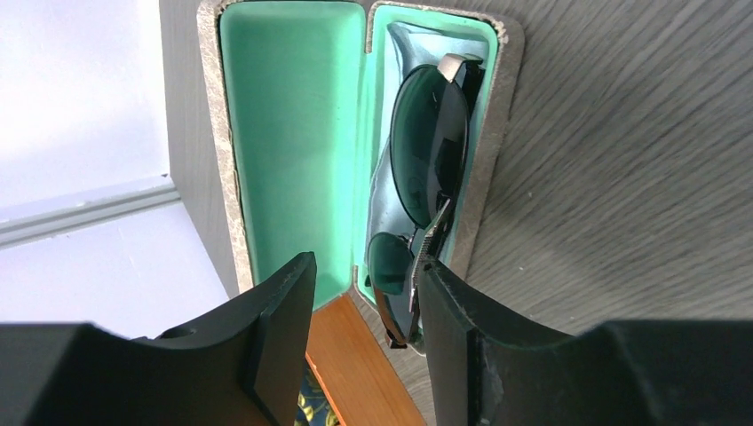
Q: How close are the fingertips to the case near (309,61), distance-wise (inches)? A rough figure will do.
A: 3 inches.
